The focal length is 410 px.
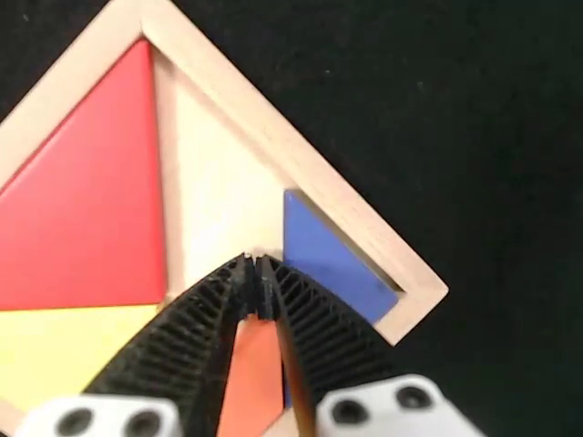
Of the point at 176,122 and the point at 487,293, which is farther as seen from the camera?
the point at 487,293

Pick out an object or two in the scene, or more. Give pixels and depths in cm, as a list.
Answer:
- yellow triangle (64, 356): 12.2 cm
- red triangle (83, 209): 11.4 cm

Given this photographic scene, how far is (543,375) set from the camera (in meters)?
0.152

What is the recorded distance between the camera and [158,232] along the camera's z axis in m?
0.119

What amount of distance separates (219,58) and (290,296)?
0.218 ft

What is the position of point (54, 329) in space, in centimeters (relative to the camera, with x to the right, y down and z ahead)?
(-6.7, 3.4, 12.0)

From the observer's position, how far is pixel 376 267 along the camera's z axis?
13.0 centimetres

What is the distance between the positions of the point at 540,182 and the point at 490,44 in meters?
0.048

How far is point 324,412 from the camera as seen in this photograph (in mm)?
74

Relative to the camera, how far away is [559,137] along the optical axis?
5.27 inches

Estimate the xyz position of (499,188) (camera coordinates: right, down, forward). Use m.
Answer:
(0.069, -0.008, 0.135)

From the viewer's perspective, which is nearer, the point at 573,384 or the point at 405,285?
the point at 405,285

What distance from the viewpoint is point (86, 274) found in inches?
4.64

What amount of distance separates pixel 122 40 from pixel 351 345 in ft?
0.315

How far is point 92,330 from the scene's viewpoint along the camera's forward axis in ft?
0.400

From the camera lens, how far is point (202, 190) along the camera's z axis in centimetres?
12.2

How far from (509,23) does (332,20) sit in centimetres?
5.4
